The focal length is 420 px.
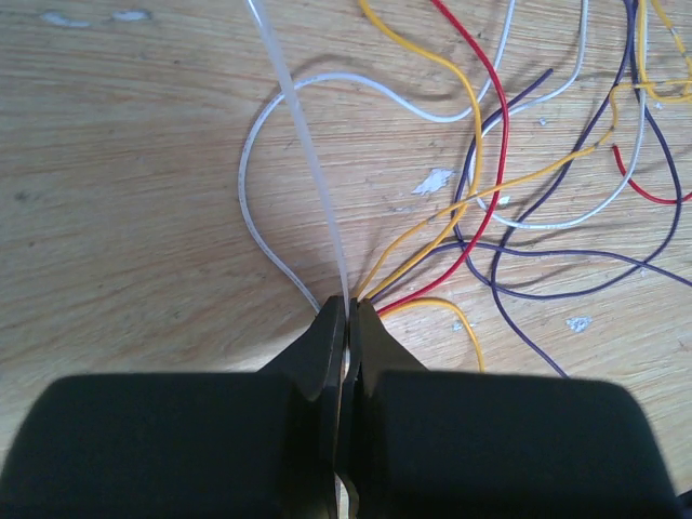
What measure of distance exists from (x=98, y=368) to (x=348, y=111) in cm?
11.3

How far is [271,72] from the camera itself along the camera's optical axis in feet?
0.414

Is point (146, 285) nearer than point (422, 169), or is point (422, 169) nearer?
point (146, 285)

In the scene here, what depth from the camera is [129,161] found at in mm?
118

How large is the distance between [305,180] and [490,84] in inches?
3.10

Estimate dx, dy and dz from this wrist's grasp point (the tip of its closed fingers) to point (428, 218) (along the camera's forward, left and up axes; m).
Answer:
(0.010, -0.037, 0.034)

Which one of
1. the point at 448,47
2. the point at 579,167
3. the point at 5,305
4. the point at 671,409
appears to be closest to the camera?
the point at 5,305

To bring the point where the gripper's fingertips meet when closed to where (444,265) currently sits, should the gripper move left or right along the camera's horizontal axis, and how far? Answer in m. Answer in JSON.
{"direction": "right", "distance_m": 0.045}

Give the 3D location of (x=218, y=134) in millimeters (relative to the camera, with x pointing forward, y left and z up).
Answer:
(125, 38, 37)

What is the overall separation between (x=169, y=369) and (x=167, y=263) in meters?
0.036

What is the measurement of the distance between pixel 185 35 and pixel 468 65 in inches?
3.72

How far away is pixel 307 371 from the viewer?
0.081 meters

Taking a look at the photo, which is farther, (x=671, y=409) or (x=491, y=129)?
(x=671, y=409)

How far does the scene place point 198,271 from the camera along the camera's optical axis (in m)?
0.134

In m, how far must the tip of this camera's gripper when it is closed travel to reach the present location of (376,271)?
0.024

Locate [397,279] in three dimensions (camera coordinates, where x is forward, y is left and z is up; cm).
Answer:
(16.2, -1.9, -0.7)

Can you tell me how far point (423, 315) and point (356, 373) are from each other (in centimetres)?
9.5

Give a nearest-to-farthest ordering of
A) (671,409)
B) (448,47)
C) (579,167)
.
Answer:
(448,47)
(579,167)
(671,409)

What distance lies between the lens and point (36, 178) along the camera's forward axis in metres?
0.111

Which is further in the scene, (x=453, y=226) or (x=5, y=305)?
(x=453, y=226)

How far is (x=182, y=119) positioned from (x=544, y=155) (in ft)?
0.455

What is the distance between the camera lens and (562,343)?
0.208 meters

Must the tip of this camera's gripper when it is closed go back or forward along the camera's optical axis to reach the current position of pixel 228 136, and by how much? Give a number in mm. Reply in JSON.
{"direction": "back", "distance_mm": 23}

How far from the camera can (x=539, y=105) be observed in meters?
0.166

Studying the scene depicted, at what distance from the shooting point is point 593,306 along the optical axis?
8.25 inches

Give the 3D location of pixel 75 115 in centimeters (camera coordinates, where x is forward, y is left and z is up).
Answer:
(11.1, 7.2, 3.8)

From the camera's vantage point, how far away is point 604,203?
18.9 cm
